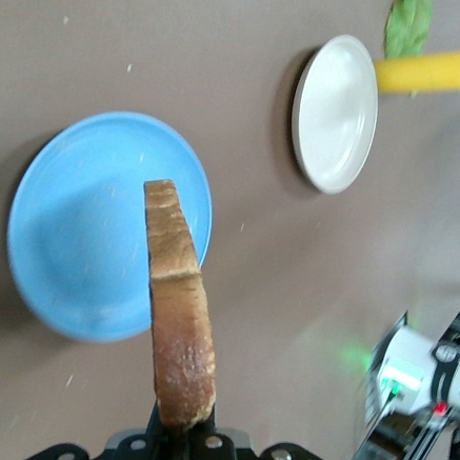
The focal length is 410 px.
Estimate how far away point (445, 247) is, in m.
1.099
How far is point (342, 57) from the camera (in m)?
0.537
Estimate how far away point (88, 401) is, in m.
0.409
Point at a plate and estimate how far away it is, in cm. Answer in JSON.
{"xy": [77, 225], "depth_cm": 35.1}
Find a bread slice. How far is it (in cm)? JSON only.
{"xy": [180, 318], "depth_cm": 11.9}
